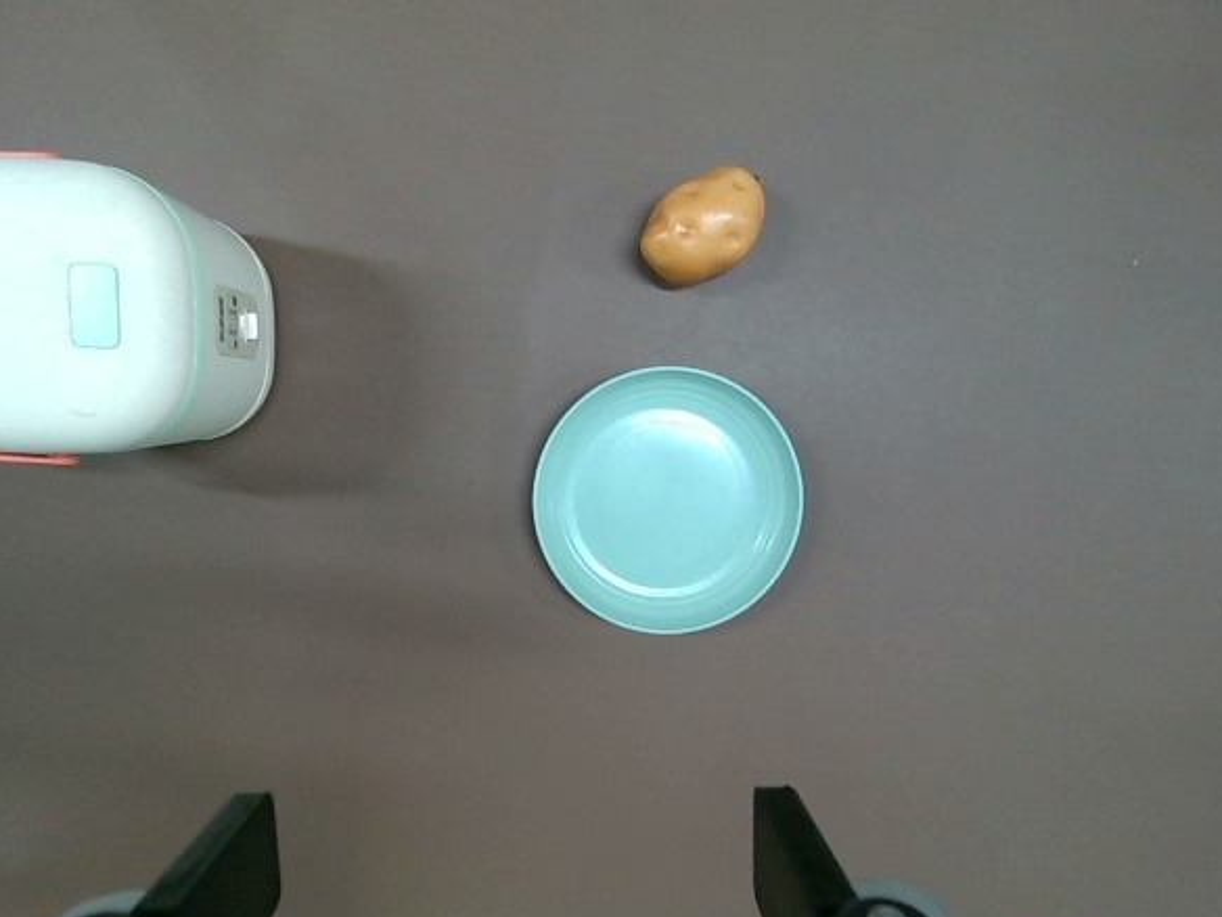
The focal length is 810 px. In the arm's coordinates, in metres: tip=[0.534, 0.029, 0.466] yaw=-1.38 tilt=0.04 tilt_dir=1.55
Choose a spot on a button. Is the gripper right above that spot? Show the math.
Button: pixel (93, 283)
Spot straight below the gripper: (588, 501)
Gap right in the image: about -0.257 m
Gap up in the image: about 0.143 m
Image right, in the arm's axes = (cos(yaw), sin(yaw)) = (cos(-1.38), sin(-1.38)) = (0.190, -0.982)
Image up, in the arm's axes = (-sin(yaw), cos(yaw)) = (0.982, 0.190)
Move = gap right * image right + gap up * image up = -0.257 * (0.190, -0.982) + 0.143 * (0.982, 0.190) = (0.092, 0.280) m
Goal = tip + move = (0.534, 0.029) + (0.092, 0.280) = (0.626, 0.309) m
Distance to move = sqrt(0.092^2 + 0.280^2) = 0.295 m
Lined up (within 0.02 m)? 0.295 >= 0.02, so no
